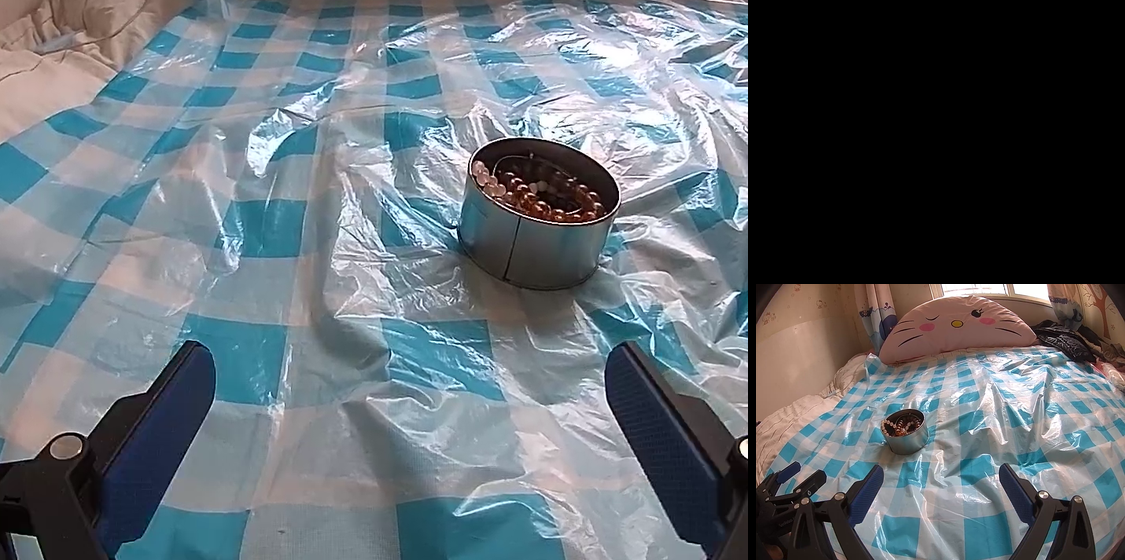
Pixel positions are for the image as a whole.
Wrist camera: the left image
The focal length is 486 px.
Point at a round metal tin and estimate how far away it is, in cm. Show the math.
Location: (535, 249)
Edge pixels: (465, 189), (606, 238)
Apparent span = sqrt((606 - 465)^2 + (238 - 189)^2) = 149 px
Real span ≈ 8.8 cm
Distance from the camera = focal length * real span / apparent span = 486 * 8.8 / 149 = 28.7 cm
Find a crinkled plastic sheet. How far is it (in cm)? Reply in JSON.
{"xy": [331, 138], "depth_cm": 38.7}
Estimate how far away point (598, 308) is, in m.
0.26
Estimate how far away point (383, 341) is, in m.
0.22
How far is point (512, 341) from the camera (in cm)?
24.0
